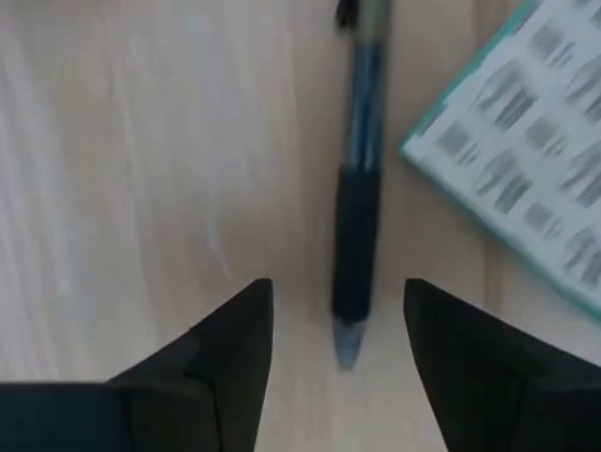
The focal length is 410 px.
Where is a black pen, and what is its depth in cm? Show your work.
Position in the image: (355, 212)
Endpoints: (338, 181), (379, 181)
Size in the image = 379 - 338 = 41 px
Real size ≈ 1.0 cm
Depth = focal length × real size / size in the image = 410 × 1.0 / 41 = 10.0 cm
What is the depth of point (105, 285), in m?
0.12
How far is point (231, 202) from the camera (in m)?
0.11
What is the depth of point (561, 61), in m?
0.09
